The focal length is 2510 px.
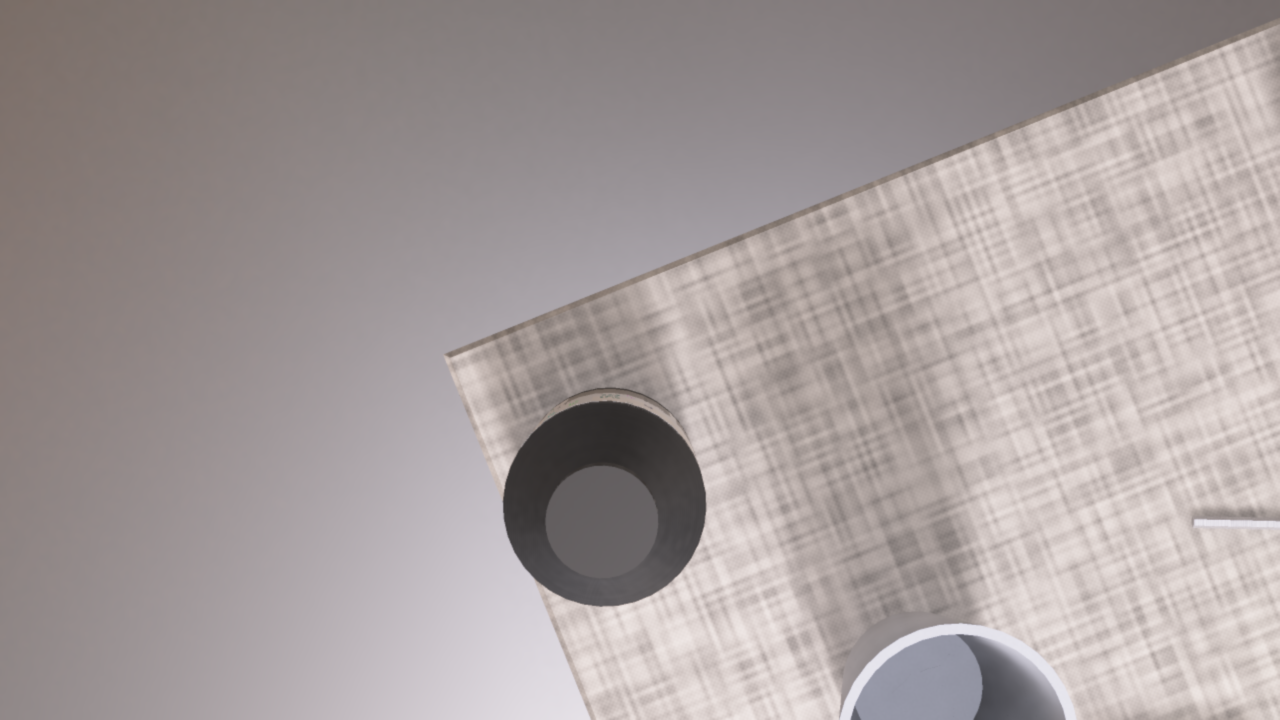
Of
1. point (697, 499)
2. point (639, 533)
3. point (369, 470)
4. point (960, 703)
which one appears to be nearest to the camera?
point (639, 533)

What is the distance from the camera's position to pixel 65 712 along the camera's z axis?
154.9 cm

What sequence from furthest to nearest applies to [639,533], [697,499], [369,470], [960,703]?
[369,470] → [960,703] → [697,499] → [639,533]

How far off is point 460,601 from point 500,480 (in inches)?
28.34

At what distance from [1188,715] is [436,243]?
0.79 m

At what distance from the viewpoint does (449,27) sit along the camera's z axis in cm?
153.8

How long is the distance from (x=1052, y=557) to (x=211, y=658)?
0.82 m

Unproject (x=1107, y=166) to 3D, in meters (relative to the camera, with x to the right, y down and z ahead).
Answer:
(0.156, -0.065, 0.836)

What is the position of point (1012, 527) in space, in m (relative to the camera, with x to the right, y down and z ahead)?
(0.125, 0.056, 0.839)

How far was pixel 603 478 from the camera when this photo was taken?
66.6 centimetres

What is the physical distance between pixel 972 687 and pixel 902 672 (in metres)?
0.02

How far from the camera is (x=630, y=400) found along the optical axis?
0.76m

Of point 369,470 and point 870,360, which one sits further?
point 369,470

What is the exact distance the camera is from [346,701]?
1.55 m

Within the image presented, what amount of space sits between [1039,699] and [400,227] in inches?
33.39

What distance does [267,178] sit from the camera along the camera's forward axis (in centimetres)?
154.0

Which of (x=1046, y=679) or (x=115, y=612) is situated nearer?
(x=1046, y=679)

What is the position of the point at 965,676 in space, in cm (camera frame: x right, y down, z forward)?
(10.9, 10.6, 83.6)

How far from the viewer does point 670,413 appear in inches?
32.36

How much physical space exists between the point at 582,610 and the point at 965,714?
133mm

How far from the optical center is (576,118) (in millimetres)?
1539

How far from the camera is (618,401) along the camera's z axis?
0.73 meters

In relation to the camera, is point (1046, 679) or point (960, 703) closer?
point (1046, 679)
